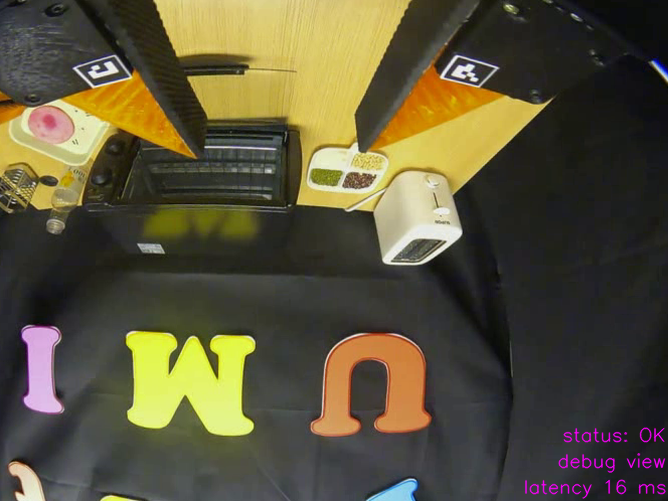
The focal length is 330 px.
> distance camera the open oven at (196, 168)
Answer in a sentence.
The estimated depth of the open oven at (196, 168) from the camera is 51.1 cm.
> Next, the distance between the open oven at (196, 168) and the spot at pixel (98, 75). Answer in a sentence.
Going straight from the open oven at (196, 168) to the spot at pixel (98, 75) covers 49.4 cm.
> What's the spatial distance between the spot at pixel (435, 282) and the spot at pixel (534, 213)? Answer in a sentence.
The distance from the spot at pixel (435, 282) to the spot at pixel (534, 213) is 34.2 cm.
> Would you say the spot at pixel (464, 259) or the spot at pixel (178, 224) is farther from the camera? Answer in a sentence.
As for the spot at pixel (464, 259) and the spot at pixel (178, 224), the farther away is the spot at pixel (464, 259).
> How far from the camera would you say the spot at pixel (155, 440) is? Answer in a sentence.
The spot at pixel (155, 440) appears at a camera distance of 57.5 cm.
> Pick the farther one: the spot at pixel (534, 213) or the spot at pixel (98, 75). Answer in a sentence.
Of the two, the spot at pixel (534, 213) and the spot at pixel (98, 75), the farther is the spot at pixel (534, 213).
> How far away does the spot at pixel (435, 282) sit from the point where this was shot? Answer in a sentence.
The photo places the spot at pixel (435, 282) at a depth of 79.3 cm.
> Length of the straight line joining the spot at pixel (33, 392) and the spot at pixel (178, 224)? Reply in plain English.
Straight-line distance, the spot at pixel (33, 392) to the spot at pixel (178, 224): 73.6 cm.
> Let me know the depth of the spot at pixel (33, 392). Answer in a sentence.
From the viewpoint of this photo, the spot at pixel (33, 392) is 49.1 cm away.
